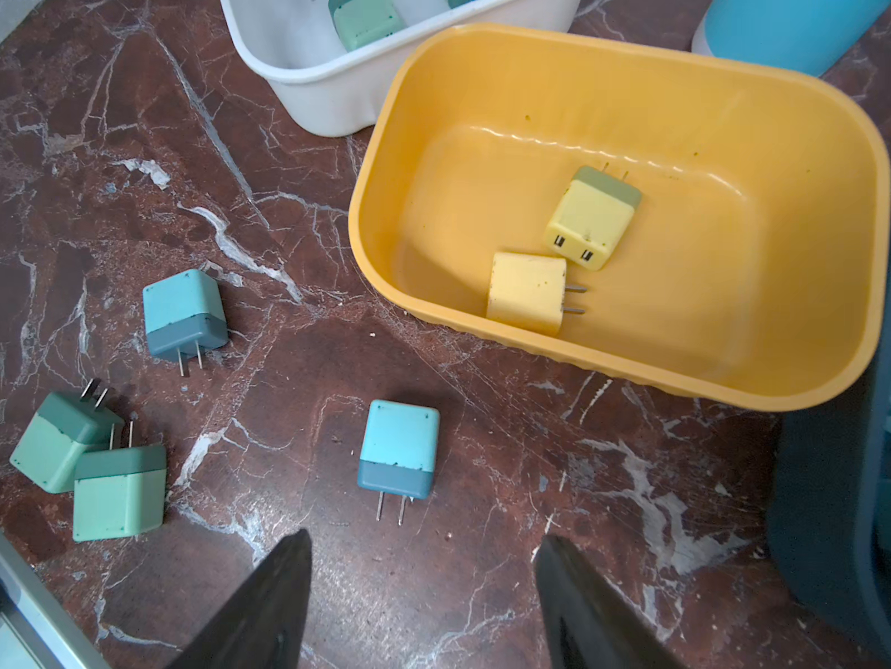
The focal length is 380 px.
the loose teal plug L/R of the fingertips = left
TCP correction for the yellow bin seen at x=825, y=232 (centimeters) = right: 20.5; up: 4.7
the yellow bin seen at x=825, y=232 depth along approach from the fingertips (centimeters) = 13.2
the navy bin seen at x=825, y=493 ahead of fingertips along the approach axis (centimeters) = 5.7
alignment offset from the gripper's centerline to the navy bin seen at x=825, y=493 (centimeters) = right: 17.6; down: 4.2
